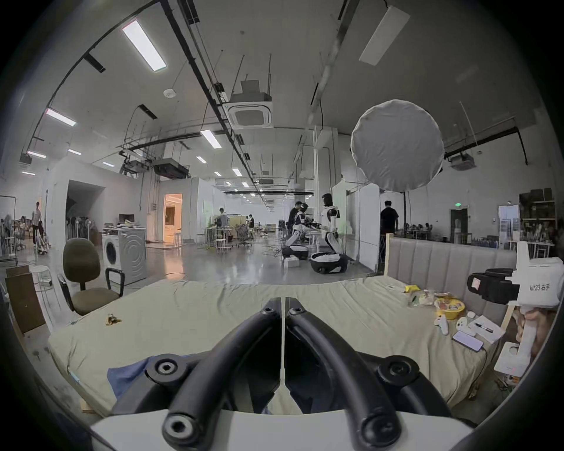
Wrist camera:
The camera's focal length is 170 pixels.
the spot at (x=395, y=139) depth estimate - 102 cm
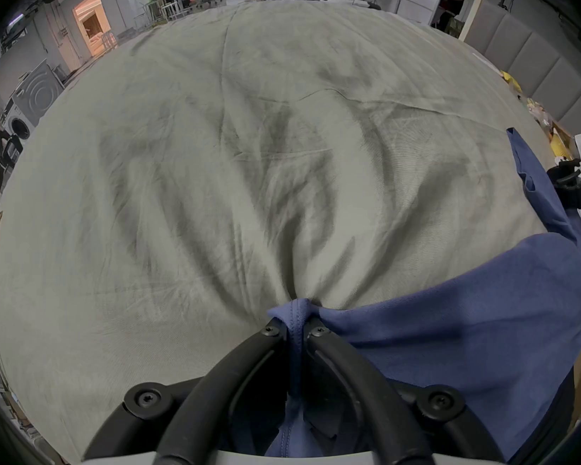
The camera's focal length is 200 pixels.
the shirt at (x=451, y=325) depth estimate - 9 cm
